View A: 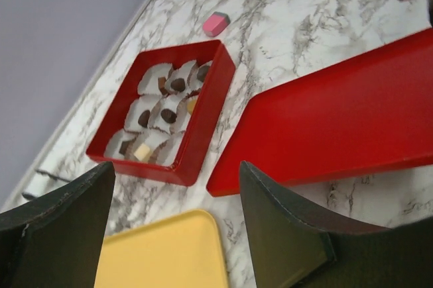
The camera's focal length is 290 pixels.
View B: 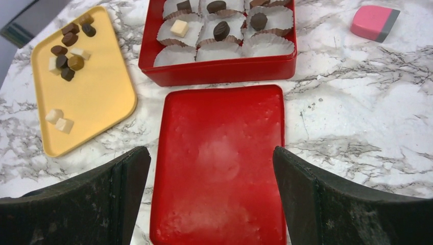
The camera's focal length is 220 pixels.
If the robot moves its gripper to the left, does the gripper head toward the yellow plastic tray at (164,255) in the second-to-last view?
Yes.

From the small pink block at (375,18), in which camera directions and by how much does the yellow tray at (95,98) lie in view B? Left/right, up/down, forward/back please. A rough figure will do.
Left: 48 cm / down: 10 cm / forward: 13 cm.

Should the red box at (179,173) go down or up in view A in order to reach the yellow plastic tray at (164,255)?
Down.

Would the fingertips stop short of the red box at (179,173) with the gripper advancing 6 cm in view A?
Yes.

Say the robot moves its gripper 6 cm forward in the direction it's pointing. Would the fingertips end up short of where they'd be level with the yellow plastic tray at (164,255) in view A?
No.

